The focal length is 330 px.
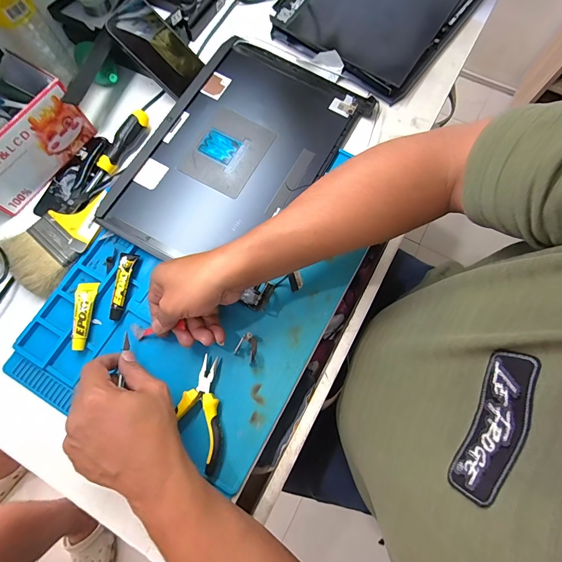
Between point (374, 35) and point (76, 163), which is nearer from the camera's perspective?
point (76, 163)

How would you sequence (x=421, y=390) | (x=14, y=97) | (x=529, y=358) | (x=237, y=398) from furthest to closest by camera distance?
(x=14, y=97)
(x=237, y=398)
(x=421, y=390)
(x=529, y=358)

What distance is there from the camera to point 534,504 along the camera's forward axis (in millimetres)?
171

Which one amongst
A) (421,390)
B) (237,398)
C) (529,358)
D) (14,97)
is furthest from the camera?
(14,97)

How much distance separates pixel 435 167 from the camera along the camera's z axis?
0.289 metres

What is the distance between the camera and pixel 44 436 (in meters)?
0.384

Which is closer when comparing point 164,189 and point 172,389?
point 172,389

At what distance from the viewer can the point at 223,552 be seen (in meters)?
0.285

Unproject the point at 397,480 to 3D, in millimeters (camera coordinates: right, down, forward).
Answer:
(95, 162, 266)

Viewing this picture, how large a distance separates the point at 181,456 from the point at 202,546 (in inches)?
2.96

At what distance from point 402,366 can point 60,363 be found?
0.391 m

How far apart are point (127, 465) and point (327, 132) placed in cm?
47.4

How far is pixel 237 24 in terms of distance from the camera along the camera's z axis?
588 mm

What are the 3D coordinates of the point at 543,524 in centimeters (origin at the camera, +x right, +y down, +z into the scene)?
(13.3, 12.3, 16.5)

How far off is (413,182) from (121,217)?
1.177 ft

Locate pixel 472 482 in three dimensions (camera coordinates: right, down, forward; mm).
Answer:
(117, 123, 199)

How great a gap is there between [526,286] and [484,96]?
161.8 centimetres

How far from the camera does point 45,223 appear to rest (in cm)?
42.9

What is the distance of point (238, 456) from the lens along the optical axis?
1.214ft

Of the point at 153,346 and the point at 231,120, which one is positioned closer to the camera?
the point at 153,346

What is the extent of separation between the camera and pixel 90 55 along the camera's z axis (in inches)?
17.26

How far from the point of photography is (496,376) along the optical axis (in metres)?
0.219

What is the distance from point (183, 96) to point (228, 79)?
0.237ft
